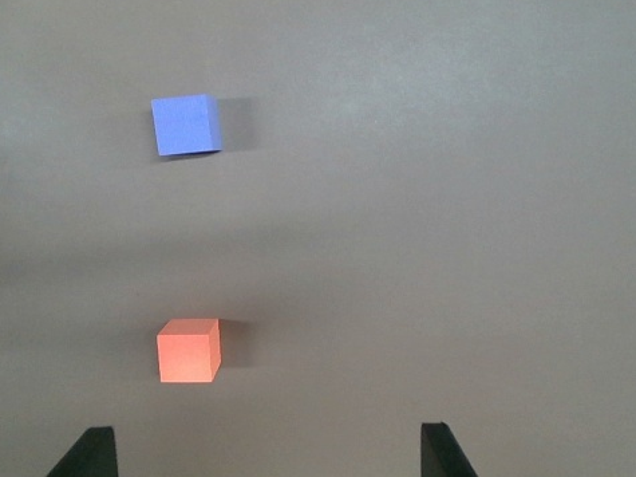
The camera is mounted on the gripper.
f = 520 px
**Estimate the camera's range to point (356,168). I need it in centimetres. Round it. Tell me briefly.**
From where the picture was taken, point (356,168) is about 63 cm away.

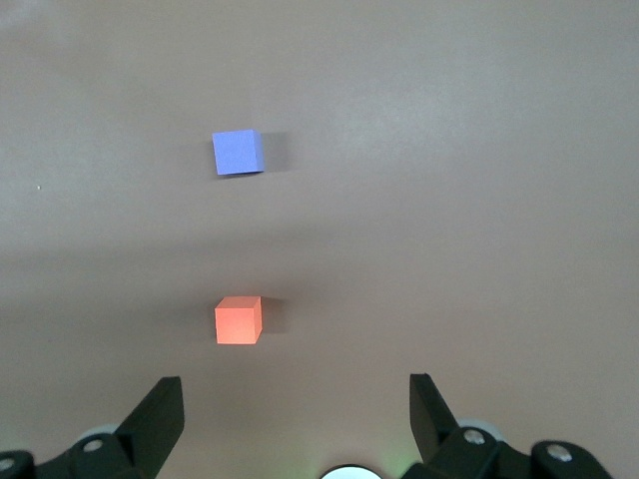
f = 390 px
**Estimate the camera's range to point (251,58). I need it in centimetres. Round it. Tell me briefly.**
From where the picture was taken, point (251,58) is about 59 cm away.

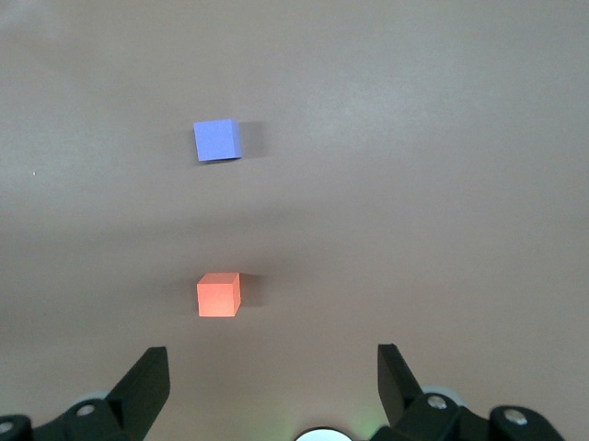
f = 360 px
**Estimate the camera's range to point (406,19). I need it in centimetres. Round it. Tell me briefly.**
From where the picture was taken, point (406,19) is about 57 cm away.

